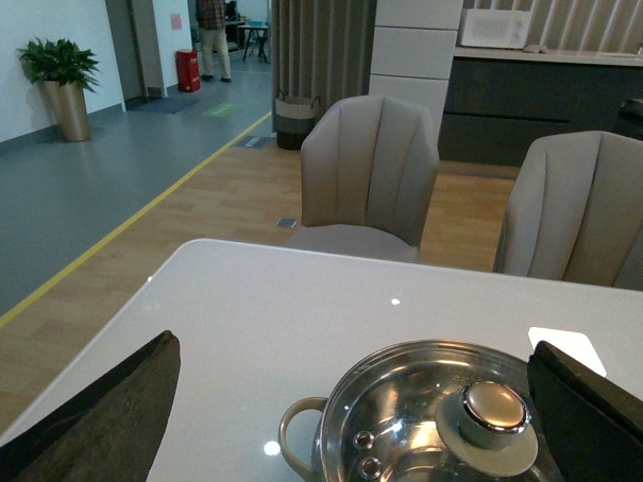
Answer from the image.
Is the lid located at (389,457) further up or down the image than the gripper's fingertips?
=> down
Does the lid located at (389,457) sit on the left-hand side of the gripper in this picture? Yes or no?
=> no
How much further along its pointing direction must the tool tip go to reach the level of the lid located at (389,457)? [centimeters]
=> 16.1 centimeters
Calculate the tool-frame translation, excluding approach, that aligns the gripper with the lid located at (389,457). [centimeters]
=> right 5.9 centimeters / down 27.2 centimeters
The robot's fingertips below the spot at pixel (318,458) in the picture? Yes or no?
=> no
